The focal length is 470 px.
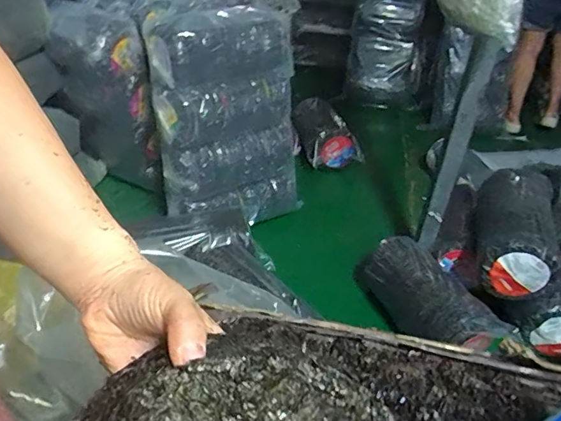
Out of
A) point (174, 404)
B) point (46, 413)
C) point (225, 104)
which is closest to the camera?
point (174, 404)

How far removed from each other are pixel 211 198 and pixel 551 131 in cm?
154.4

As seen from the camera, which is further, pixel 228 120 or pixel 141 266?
pixel 228 120

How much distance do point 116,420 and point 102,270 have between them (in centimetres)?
11.5

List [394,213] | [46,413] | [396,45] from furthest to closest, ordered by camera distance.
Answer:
[396,45]
[394,213]
[46,413]

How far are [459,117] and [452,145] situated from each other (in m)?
0.106

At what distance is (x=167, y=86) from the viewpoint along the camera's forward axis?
4.599 ft

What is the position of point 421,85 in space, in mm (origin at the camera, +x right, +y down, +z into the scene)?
(772, -687, 2573)

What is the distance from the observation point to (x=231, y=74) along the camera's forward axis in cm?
145.7

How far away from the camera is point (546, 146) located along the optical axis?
203.4 cm

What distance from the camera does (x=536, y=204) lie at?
1276mm

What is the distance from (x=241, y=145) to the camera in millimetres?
1594

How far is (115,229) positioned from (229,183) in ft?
4.152

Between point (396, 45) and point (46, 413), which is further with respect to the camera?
point (396, 45)

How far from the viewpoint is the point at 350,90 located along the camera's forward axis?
2865mm

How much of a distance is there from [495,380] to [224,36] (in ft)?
3.811

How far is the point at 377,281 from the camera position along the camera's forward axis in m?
1.396

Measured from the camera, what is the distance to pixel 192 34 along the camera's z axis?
134.0cm

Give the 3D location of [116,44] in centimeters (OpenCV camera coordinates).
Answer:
(-49.3, -50.1, 145.0)

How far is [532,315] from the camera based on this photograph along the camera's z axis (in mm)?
1210

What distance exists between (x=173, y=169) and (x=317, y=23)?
1.652m

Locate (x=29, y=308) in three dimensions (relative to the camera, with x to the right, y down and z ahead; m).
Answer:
(-0.454, 0.177, 0.876)
